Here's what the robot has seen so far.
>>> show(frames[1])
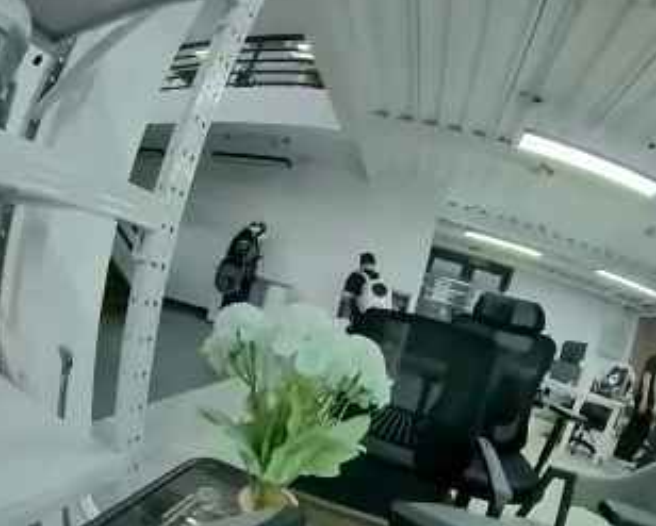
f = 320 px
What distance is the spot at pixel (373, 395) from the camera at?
0.24 m

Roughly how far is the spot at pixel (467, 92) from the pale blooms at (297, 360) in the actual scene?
2.95 m

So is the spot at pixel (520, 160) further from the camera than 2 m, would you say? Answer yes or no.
yes

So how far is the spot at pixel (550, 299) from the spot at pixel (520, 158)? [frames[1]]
2.15 m

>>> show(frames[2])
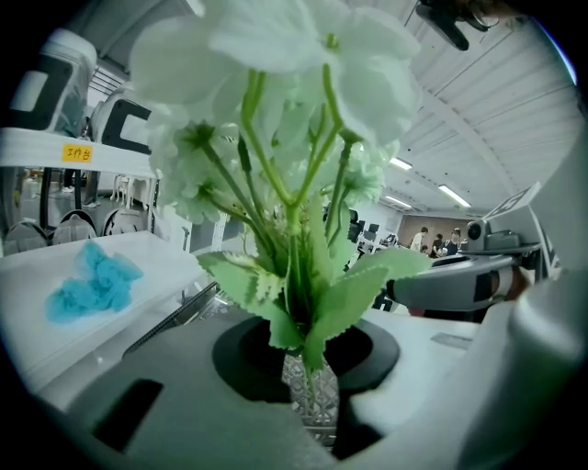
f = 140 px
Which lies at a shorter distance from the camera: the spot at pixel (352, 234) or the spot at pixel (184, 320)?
the spot at pixel (184, 320)

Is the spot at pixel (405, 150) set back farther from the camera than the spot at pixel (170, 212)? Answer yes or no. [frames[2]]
yes

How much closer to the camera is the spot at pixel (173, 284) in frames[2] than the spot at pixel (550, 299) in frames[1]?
3.46 m

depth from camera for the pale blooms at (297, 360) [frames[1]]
0.19 m

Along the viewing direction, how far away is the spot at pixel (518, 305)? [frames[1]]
1.42 m

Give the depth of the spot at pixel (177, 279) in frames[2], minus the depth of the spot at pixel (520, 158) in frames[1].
-2.39 m

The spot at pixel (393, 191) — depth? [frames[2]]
4.32 m

